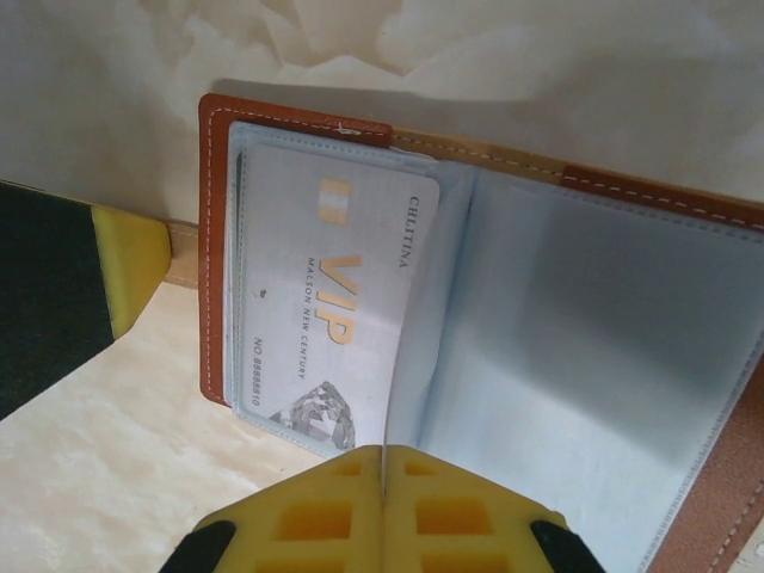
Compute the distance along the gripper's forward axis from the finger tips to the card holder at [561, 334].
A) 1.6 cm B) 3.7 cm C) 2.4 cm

B

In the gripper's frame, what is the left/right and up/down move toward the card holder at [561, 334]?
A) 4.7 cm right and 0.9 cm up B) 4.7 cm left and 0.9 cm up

A

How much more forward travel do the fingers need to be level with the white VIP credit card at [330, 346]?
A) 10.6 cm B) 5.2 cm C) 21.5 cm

B

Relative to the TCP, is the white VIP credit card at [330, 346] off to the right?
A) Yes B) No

B

